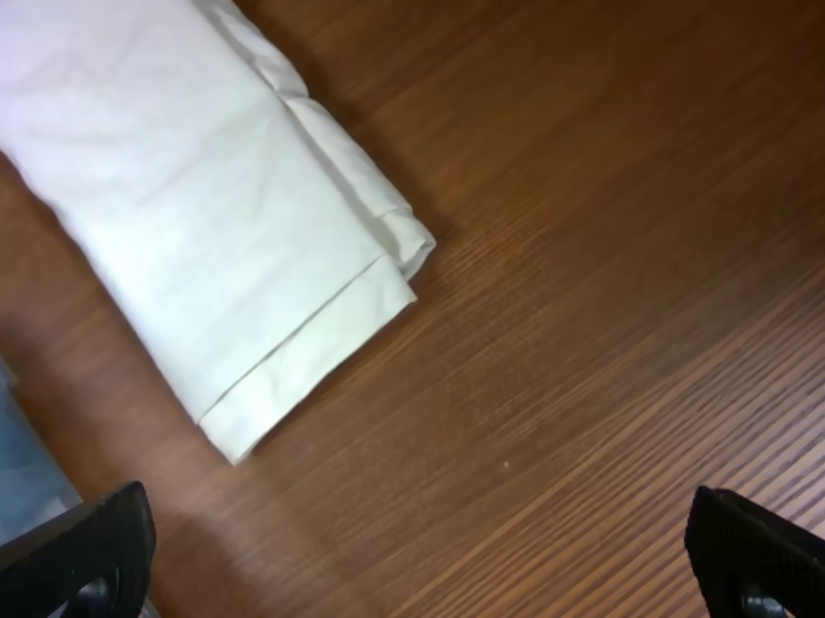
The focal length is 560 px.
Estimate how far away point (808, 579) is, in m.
0.07
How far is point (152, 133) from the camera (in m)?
0.35
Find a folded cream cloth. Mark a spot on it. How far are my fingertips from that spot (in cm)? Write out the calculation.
Where the fingertips would meet: at (431, 511), depth ≈ 9.5 cm
Folded cream cloth: at (191, 205), depth ≈ 33.8 cm
Forward = object depth - fingertip depth = 33.8 - 9.5 = 24.3 cm
Right of the fingertips ≈ -14.7 cm
Down from the fingertips ≈ -9.7 cm
Distance = sqrt(forward^2 + right^2 + down^2) = sqrt(24.3^2 + (-14.7)^2 + (-9.7)^2) = 30.0 cm
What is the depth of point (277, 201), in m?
0.33
